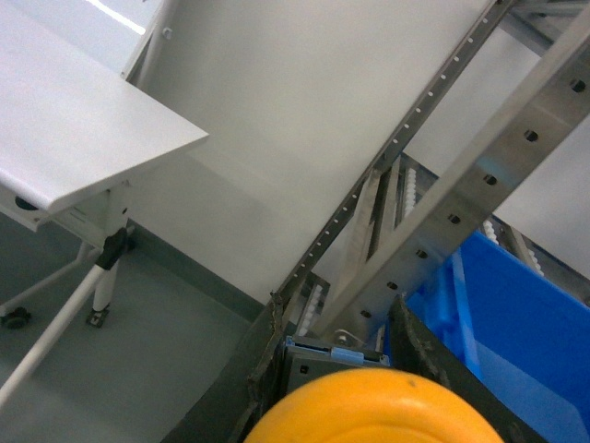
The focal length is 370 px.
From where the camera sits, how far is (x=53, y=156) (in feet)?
1.750

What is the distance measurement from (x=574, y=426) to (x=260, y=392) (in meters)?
0.772

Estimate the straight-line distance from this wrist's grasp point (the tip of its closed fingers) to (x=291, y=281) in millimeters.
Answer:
1059

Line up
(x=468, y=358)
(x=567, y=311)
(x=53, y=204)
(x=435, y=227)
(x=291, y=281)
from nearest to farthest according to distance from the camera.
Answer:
1. (x=468, y=358)
2. (x=435, y=227)
3. (x=53, y=204)
4. (x=567, y=311)
5. (x=291, y=281)

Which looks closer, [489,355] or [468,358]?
[468,358]

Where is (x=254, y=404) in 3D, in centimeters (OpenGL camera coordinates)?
(-0.8, -3.1, -6.6)

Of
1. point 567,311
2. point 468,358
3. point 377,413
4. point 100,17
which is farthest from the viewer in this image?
point 100,17

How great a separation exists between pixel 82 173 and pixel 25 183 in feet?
0.271

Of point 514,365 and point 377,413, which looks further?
point 514,365

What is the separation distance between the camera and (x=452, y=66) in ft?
2.793

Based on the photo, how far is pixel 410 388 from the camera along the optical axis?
0.068m

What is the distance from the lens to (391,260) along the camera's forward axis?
1.375 ft

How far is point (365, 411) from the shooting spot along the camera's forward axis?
60mm

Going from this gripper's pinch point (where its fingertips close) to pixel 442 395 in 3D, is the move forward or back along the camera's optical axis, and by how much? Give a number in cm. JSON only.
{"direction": "back", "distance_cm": 3.2}

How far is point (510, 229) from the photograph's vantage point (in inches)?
44.70

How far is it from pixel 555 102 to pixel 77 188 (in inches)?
22.14

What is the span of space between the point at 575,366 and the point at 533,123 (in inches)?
21.10

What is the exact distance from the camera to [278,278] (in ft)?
4.508

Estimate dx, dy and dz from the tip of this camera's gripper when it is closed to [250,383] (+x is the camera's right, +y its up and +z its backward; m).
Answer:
(-0.018, -0.005, 0.033)

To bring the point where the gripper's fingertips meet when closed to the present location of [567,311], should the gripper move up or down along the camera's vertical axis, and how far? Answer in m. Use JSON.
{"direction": "down", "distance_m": 0.107}

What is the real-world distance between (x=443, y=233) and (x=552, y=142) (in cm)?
12.7

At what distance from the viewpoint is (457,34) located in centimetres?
96.1

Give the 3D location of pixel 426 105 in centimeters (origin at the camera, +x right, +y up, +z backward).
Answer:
(30.3, 30.4, -89.6)

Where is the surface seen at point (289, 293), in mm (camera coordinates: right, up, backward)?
(-37, -197, -1167)

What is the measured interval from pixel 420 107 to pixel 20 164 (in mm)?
809

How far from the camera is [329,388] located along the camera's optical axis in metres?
0.063

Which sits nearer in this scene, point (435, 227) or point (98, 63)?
point (435, 227)
